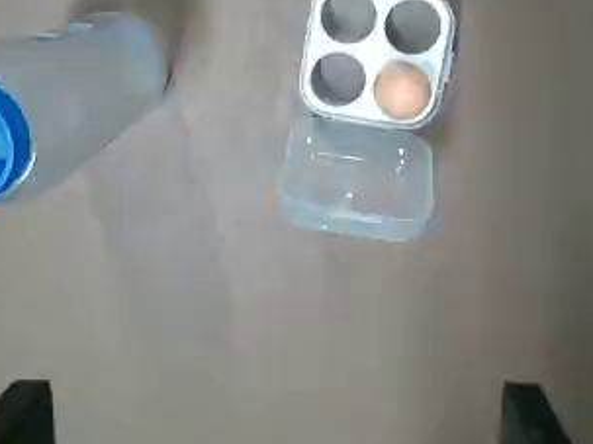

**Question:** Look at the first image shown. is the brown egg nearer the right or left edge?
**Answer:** right

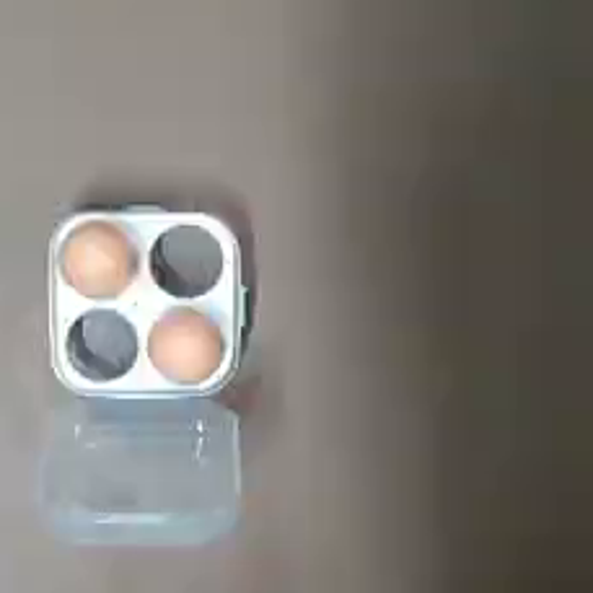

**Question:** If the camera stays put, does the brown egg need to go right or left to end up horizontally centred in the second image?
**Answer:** right

